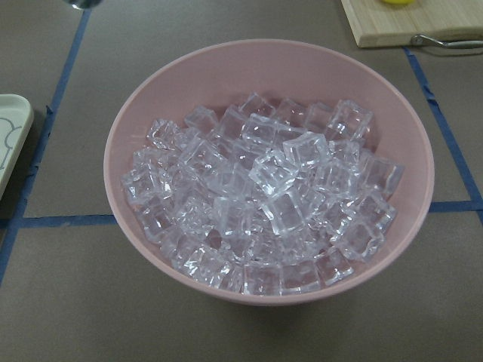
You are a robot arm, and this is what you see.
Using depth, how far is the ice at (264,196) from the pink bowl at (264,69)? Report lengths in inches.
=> Approximately 4.5 in.
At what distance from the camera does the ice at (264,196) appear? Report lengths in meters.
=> 0.243 m or so.
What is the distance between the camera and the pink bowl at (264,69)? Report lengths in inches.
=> Somewhere near 11.4 in.
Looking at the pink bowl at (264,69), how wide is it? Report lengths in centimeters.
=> About 19.7 cm.
